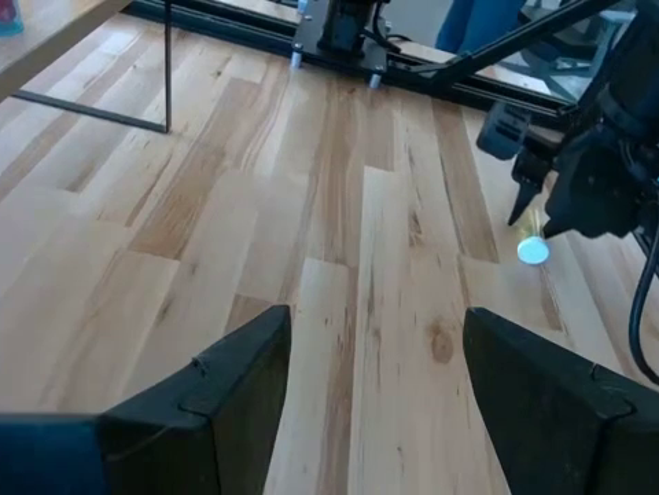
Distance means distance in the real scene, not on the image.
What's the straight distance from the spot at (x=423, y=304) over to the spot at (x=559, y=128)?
17.3 inches.
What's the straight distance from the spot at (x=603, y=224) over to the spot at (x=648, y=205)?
1.3 inches.
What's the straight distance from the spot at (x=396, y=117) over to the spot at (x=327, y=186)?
7.2 inches.
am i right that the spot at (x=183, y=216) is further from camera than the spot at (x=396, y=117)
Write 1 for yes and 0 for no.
0
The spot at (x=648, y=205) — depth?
13.2 inches.
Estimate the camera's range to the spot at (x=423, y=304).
13.7 inches.
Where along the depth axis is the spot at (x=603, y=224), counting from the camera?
13.9 inches.
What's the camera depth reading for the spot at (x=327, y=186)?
16.7 inches.
